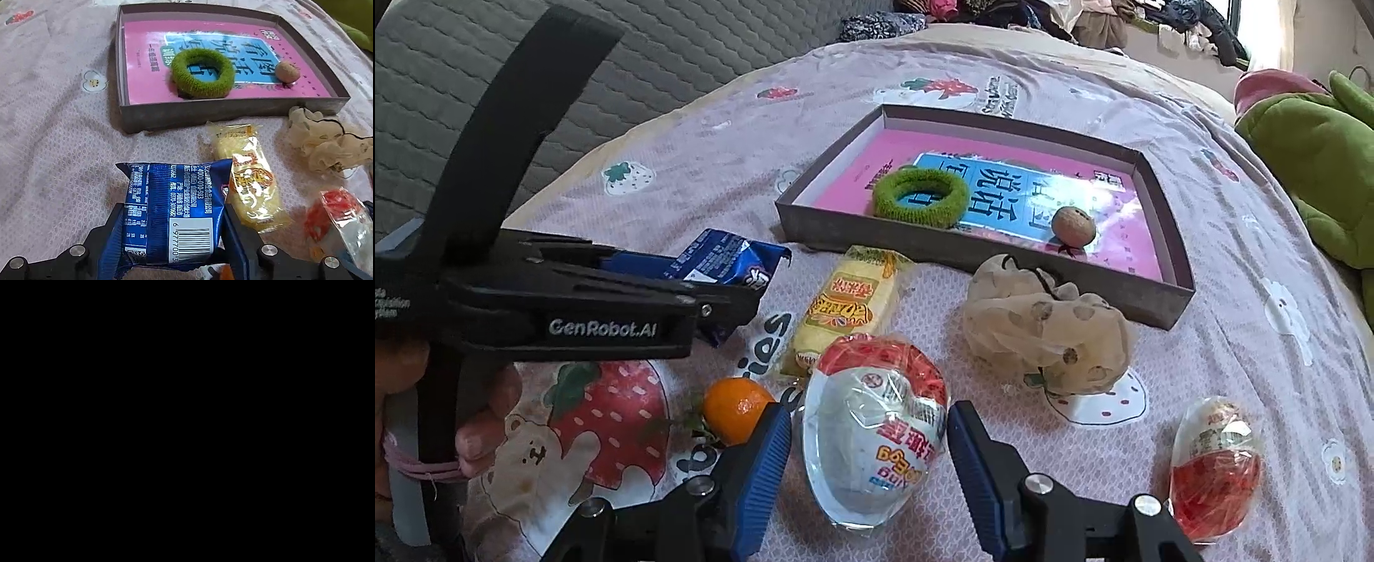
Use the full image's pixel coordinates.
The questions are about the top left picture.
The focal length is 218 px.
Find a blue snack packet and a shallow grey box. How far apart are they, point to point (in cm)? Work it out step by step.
Blue snack packet: at (170, 212), depth ≈ 10.6 cm
Shallow grey box: at (214, 117), depth ≈ 20.7 cm
Gap in the image plane ≈ 7.6 cm
Depth gap = 20.7 - 10.6 = 10.1 cm
Straight-line distance = sqrt(gap in the image plane^2 + depth gap^2) = sqrt(7.6^2 + 10.1^2) = 12.6 cm
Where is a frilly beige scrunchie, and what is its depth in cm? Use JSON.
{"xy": [332, 146], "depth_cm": 14.9}
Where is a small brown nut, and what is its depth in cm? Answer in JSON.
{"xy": [287, 72], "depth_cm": 24.1}
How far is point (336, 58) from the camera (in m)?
0.336
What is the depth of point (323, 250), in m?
0.104
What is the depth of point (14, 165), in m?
0.159
